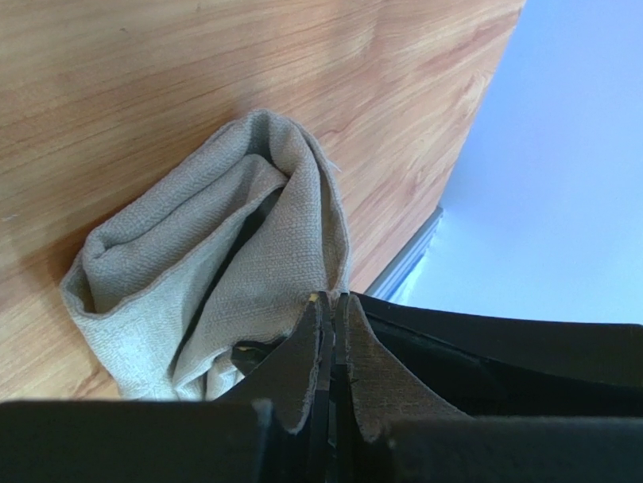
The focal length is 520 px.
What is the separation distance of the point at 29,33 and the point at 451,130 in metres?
0.451

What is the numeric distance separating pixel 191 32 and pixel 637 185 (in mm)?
594

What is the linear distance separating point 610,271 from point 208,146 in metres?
0.642

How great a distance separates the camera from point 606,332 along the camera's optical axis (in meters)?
0.161

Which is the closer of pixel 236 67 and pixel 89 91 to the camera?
pixel 89 91

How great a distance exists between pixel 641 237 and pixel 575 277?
0.331 ft

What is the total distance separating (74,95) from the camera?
0.114 metres

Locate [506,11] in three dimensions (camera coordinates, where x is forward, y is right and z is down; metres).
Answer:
(0.446, 0.163, -0.202)

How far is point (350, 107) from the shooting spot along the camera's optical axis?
0.252m

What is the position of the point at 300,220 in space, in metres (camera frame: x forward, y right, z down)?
(0.165, -0.007, -0.007)

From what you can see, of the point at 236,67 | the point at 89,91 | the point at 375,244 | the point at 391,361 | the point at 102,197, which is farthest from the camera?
the point at 375,244

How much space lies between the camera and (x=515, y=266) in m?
0.717

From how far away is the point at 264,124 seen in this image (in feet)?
0.570

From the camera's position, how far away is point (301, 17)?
0.573 feet

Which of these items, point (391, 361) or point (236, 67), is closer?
point (391, 361)

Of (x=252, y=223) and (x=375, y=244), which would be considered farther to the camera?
(x=375, y=244)

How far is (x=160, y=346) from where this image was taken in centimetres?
16.1

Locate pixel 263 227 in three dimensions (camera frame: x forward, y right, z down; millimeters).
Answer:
(169, -19, -5)

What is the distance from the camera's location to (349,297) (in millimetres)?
136

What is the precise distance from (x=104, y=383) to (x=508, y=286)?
657 mm

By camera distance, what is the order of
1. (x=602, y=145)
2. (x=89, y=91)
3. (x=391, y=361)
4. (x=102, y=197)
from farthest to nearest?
(x=602, y=145) > (x=102, y=197) > (x=89, y=91) > (x=391, y=361)

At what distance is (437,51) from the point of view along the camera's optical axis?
1.079 ft
